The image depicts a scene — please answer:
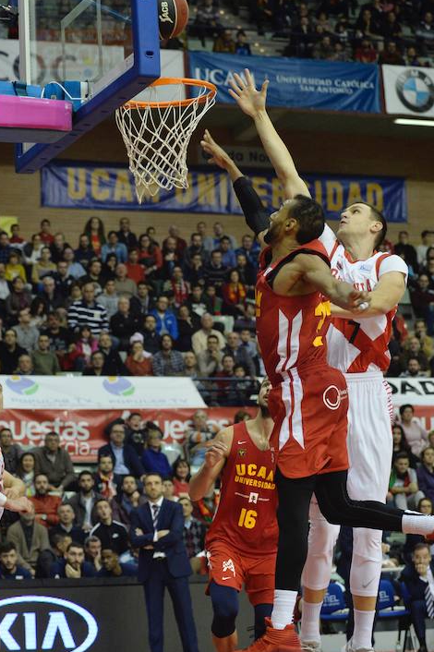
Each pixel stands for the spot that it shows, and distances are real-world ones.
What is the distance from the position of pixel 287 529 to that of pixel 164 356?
40.3ft

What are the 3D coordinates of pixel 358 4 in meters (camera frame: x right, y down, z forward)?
(3.40, -7.72, 26.40)

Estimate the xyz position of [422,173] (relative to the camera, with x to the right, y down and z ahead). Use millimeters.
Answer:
(5215, -3879, 27923)

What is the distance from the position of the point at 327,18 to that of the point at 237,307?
888cm

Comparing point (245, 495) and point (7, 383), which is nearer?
point (245, 495)

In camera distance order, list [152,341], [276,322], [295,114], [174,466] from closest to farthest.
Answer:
[276,322]
[174,466]
[152,341]
[295,114]

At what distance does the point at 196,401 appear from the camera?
1714cm

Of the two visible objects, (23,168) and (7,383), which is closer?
(23,168)

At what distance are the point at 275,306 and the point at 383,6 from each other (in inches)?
843

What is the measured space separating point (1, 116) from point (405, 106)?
1738 cm

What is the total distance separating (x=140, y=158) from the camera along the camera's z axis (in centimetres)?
858

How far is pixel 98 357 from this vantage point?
16.9 metres

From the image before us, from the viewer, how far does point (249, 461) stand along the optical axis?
307 inches

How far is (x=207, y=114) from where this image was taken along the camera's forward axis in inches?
930

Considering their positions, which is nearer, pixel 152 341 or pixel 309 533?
pixel 309 533

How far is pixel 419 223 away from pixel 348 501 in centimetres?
2224

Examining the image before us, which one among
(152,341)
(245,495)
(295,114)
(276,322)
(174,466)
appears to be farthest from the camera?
(295,114)

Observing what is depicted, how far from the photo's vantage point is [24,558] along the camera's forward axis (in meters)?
13.2

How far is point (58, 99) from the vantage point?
760 cm

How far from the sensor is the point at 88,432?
16311 millimetres

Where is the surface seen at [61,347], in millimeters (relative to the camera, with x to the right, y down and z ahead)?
(-2500, 349, 17803)

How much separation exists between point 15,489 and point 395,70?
17.9 meters

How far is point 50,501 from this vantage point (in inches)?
570
